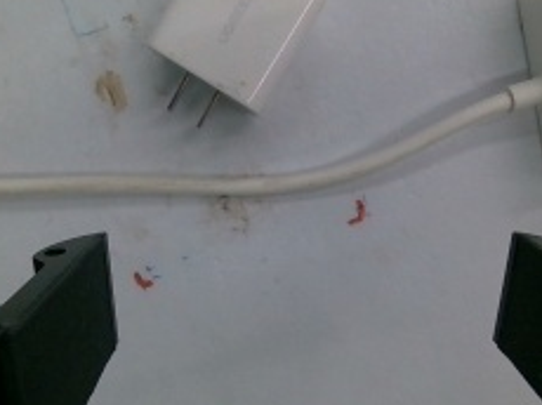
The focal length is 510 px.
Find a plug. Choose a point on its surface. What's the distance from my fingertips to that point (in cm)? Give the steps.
Where the fingertips would meet: at (305, 290), depth ≈ 11.4 cm
Plug: at (239, 17), depth ≈ 17.5 cm
Forward = object depth - fingertip depth = 17.5 - 11.4 = 6.1 cm
Right of the fingertips ≈ -1.7 cm
Down from the fingertips ≈ -9.0 cm
Distance = √(forward² + right² + down²) = √(6.1² + (-1.7)² + (-9.0)²) = 11.0 cm
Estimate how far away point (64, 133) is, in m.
0.21
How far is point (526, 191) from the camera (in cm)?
21.8
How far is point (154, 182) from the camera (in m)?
0.21
